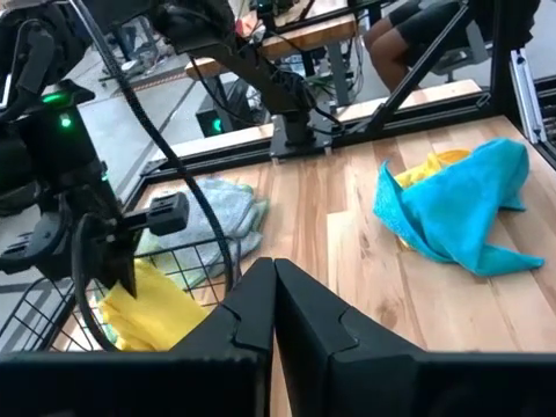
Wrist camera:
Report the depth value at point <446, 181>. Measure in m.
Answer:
0.506 m
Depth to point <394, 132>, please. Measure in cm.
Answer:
74.3 cm
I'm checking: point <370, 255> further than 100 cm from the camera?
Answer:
No
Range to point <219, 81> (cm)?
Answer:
186.0 cm
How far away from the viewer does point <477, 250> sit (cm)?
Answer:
44.4 cm
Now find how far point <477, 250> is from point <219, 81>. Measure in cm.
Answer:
165.6 cm
